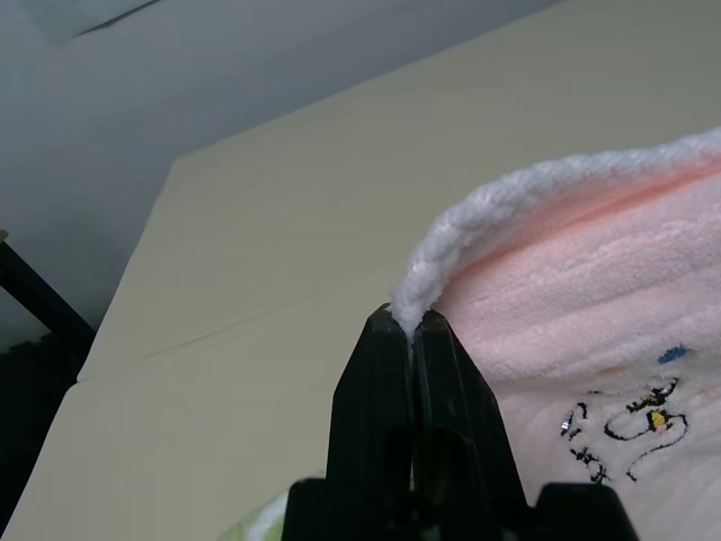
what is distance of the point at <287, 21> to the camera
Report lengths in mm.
1161
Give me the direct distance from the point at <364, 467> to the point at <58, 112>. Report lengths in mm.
1581
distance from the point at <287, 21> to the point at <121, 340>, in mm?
1010
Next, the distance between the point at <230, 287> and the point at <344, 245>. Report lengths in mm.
136
